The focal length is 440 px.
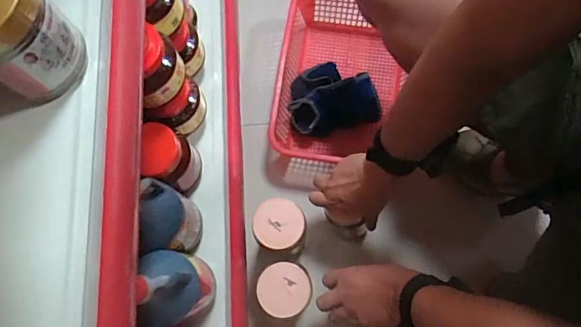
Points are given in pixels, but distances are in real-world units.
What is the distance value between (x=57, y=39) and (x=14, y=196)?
13.6 cm

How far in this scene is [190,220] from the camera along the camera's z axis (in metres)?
0.598

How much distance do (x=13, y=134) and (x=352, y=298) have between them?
43.5 centimetres

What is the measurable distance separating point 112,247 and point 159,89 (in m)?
0.193

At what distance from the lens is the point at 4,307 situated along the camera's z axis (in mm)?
354

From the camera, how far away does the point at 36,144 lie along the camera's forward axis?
372mm

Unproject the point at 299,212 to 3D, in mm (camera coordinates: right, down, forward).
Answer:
(12, 67, 603)

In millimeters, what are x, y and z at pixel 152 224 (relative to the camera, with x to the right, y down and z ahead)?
(-159, 70, 511)

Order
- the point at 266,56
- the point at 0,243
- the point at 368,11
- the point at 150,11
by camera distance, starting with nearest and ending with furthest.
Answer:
the point at 0,243, the point at 150,11, the point at 368,11, the point at 266,56

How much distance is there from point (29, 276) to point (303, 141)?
1.825 ft

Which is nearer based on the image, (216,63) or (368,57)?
(216,63)

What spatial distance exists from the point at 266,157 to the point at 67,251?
0.505m

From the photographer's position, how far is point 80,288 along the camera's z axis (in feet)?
1.211

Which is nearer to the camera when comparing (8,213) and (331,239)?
(8,213)

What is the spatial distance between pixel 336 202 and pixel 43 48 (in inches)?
17.48

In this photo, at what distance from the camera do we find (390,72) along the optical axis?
886mm

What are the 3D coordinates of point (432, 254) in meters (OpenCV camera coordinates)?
(0.265, 0.169, 0.828)

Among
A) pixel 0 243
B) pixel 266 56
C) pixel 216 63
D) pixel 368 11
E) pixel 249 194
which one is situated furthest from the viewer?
pixel 266 56

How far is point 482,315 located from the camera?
40.0 centimetres

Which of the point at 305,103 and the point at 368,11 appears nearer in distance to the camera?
the point at 368,11

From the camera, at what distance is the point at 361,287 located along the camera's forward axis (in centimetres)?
58.4

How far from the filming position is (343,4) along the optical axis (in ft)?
2.844

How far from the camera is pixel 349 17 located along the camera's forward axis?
0.906m
